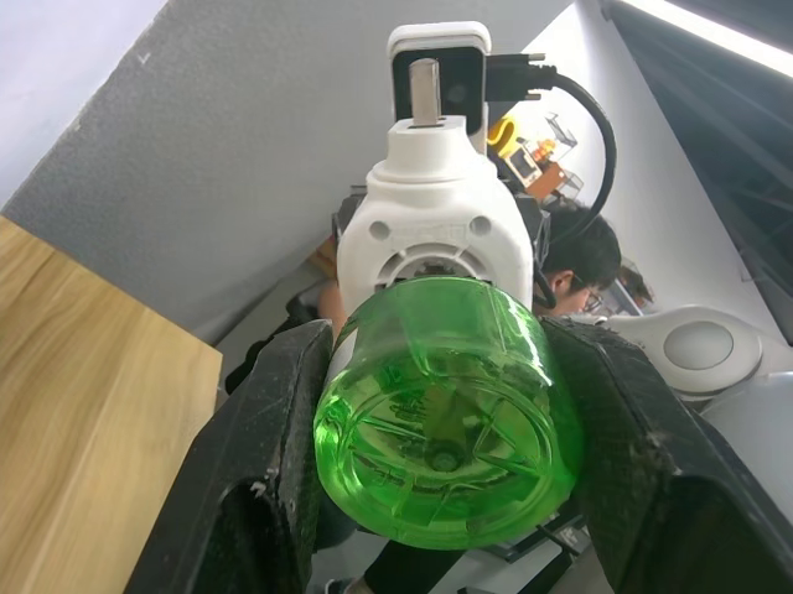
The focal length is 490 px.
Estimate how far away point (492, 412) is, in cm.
7.6
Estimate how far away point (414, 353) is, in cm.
7.5
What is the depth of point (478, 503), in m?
0.083
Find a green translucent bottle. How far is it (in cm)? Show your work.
Position in the image: (447, 430)
Edge pixels: (448, 277), (448, 548)
Size in pixels = 548 - 277 = 271 px
True size ≈ 4.8 cm
Distance = focal length × true size / size in pixels = 490 × 4.8 / 271 = 8.7 cm
